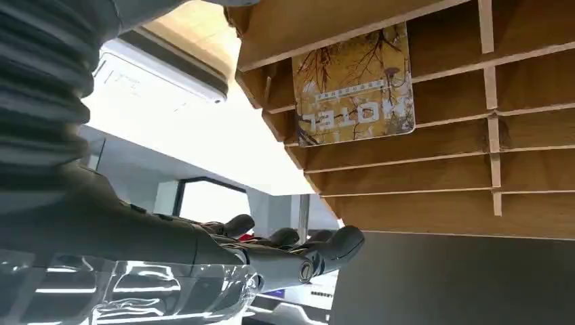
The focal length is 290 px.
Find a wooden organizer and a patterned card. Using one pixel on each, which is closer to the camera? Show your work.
Wooden organizer: pixel (472, 176), depth ≈ 15.3 cm
Patterned card: pixel (352, 74), depth ≈ 12.6 cm
Compare the depths: 12.6 < 15.3
Answer: patterned card
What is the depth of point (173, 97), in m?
0.27
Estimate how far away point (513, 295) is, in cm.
20.7
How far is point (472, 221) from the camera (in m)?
0.17
